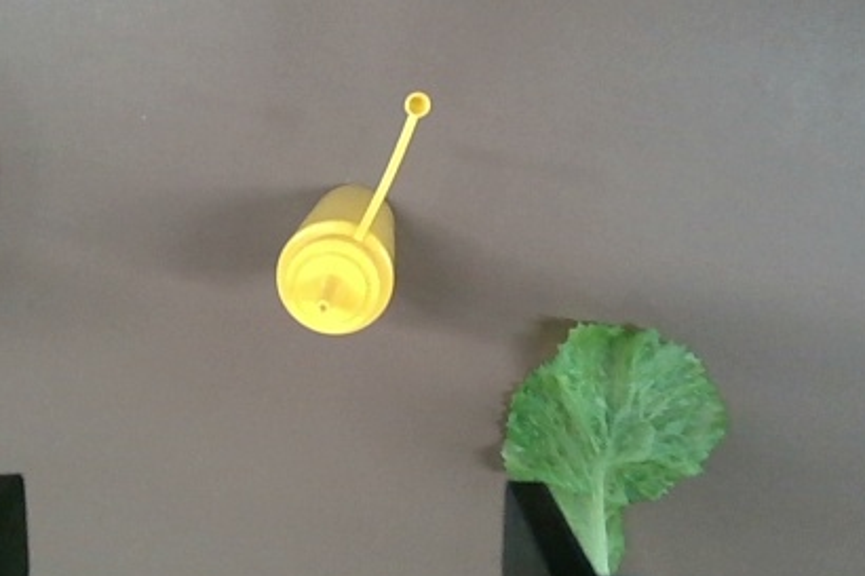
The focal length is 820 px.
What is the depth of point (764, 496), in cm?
47.0
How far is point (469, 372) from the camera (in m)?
0.474
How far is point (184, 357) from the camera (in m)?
0.487
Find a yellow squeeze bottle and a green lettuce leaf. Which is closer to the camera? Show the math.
Yellow squeeze bottle: pixel (336, 266), depth ≈ 31.6 cm
Green lettuce leaf: pixel (619, 418), depth ≈ 45.1 cm
Compare the depths: 31.6 < 45.1
Closer to the camera: yellow squeeze bottle
